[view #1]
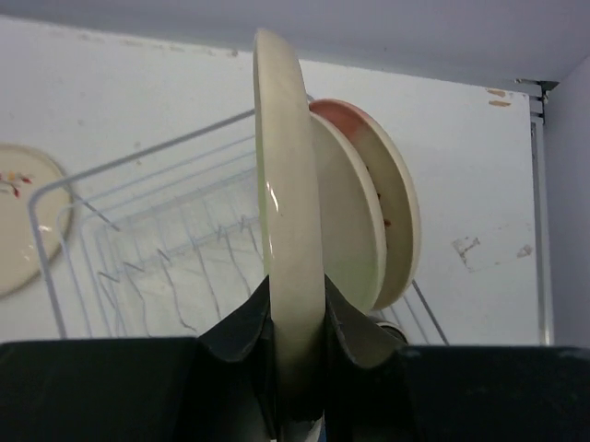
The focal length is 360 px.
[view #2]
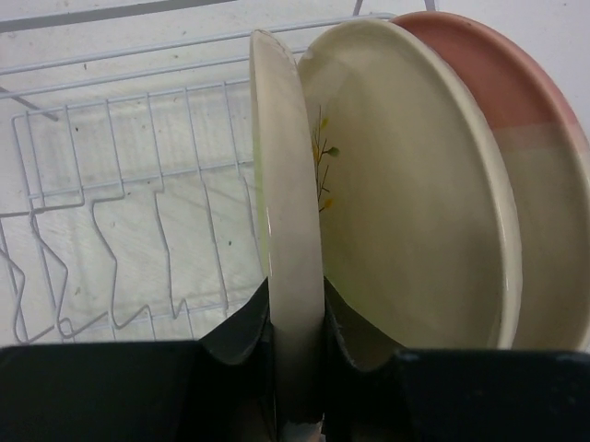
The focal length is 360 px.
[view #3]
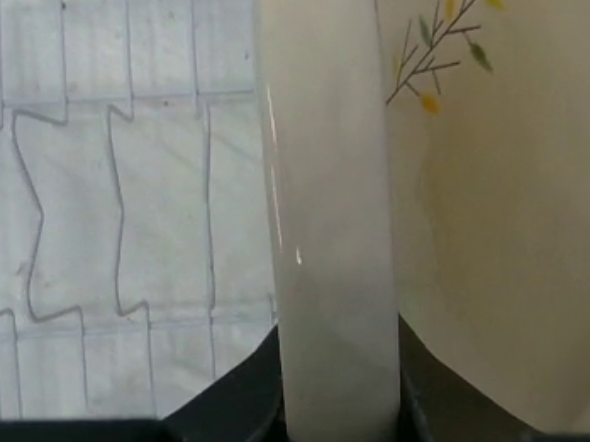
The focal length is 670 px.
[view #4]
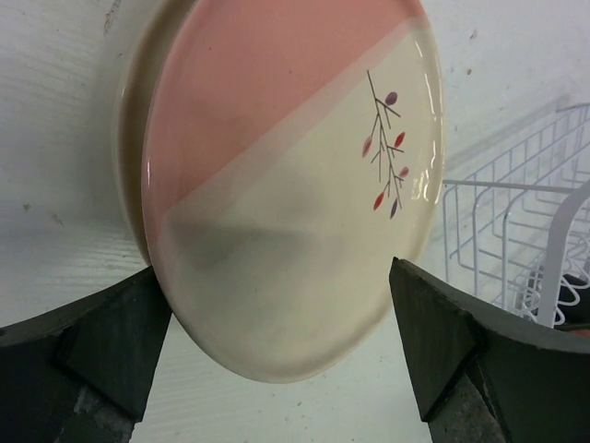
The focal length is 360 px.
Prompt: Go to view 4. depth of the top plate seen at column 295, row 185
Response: around 17.1 cm

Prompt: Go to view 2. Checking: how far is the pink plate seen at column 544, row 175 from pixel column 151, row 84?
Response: around 28.6 cm

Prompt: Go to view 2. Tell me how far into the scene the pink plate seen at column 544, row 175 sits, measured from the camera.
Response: around 12.5 cm

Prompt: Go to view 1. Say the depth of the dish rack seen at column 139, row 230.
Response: around 45.5 cm

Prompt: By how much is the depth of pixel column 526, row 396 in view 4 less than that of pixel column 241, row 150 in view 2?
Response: 24.1 cm

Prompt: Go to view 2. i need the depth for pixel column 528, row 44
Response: around 30.7 cm

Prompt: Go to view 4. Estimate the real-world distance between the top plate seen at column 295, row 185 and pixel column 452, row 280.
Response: around 27.8 cm

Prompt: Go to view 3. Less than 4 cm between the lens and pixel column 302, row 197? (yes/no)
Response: no

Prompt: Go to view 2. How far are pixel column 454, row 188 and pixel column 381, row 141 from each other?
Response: around 4.4 cm

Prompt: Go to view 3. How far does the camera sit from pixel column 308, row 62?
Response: around 8.6 cm

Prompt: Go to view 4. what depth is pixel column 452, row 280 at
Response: around 38.1 cm

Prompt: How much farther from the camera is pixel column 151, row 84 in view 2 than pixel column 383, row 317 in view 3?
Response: 20.8 cm

